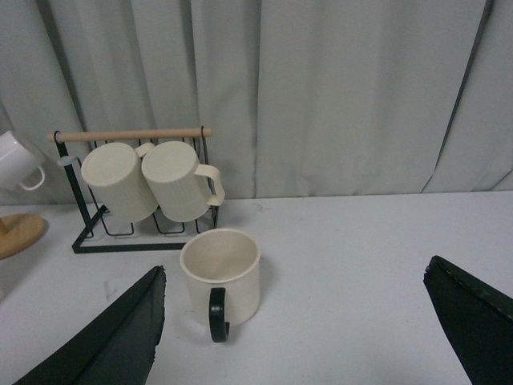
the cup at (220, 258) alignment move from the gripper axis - Left: 59 millimeters; down: 219 millimeters
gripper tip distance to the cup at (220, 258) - 342 millimeters
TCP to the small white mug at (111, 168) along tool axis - 299 millimeters
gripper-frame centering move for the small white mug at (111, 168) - Left: 198 millimeters; down: 106 millimeters
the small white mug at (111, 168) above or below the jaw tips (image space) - Above
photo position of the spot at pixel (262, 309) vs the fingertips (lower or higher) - Lower
